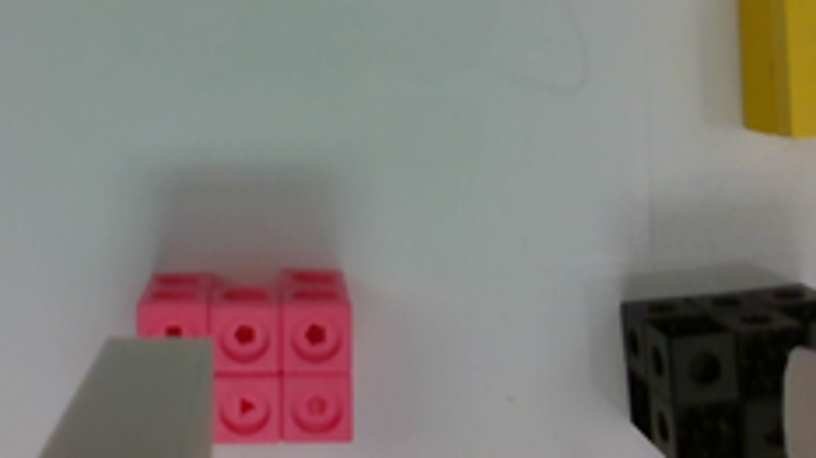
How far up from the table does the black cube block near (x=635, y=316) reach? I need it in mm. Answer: 18 mm
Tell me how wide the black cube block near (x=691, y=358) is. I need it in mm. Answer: 24 mm
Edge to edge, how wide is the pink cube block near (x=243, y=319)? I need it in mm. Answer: 17 mm
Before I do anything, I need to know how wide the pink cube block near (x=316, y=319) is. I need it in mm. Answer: 19 mm
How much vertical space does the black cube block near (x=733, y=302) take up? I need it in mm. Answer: 19 mm
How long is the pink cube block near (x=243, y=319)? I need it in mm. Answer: 25 mm
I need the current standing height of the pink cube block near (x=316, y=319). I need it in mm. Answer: 38 mm
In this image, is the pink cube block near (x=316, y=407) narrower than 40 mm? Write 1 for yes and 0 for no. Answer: 1
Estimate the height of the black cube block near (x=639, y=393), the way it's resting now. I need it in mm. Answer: 16 mm
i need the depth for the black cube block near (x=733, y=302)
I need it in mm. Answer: 318 mm
